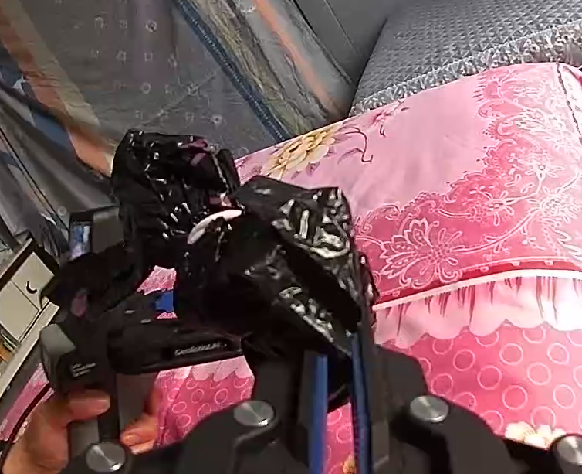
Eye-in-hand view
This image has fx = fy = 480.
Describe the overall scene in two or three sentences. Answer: A gripper reaches in from the bottom of the view toward crumpled, shiny black plastic above a pink patterned bed covering. On the left, a hand holds another black gripper device. Behind are a grey textured surface, a dark striped curtain and part of a pale cabinet.
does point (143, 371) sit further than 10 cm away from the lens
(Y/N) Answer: Y
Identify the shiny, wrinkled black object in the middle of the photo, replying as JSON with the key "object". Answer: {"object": "plastic bag"}
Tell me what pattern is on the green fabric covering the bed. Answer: The fabric covering the bed is pink, not green, and it has flowers and small circles on it.
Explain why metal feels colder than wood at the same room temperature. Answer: Metal conducts heat away from your skin faster than wood does.
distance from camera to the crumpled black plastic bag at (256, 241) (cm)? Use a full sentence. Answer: The distance between the camera and the crumpled black plastic bag at (256, 241) comes out to 11.1 cm.
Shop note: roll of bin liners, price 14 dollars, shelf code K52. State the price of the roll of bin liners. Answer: 14 dollars
